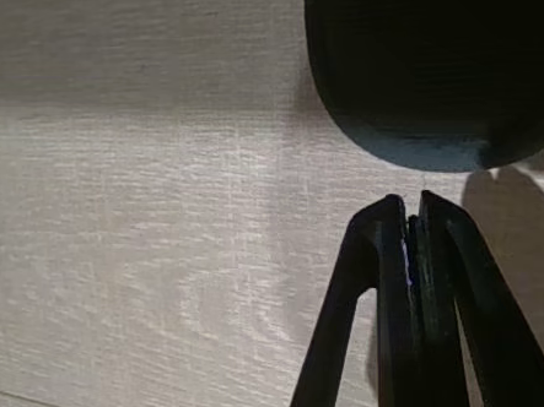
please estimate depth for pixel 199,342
279 mm

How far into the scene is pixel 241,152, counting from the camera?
248 mm

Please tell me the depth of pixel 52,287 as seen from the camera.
308 mm

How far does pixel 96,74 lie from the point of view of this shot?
269 mm

